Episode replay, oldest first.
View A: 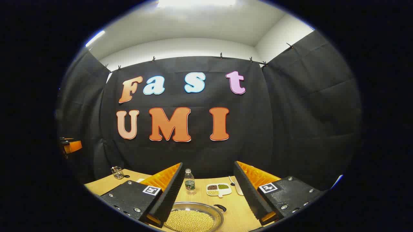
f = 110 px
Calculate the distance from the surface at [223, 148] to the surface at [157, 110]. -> ~67.7 cm
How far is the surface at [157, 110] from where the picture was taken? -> ~79.1 cm
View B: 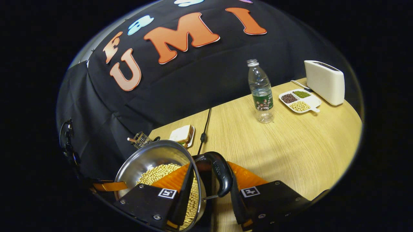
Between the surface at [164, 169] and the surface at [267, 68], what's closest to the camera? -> The surface at [164, 169]
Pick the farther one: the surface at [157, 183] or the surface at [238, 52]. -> The surface at [238, 52]
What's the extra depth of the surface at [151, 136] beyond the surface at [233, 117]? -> ~19.1 cm
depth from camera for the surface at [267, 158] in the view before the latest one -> ~85.9 cm
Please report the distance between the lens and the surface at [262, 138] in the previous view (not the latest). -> ~88.9 cm
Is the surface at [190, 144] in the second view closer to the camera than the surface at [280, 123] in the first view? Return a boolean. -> True
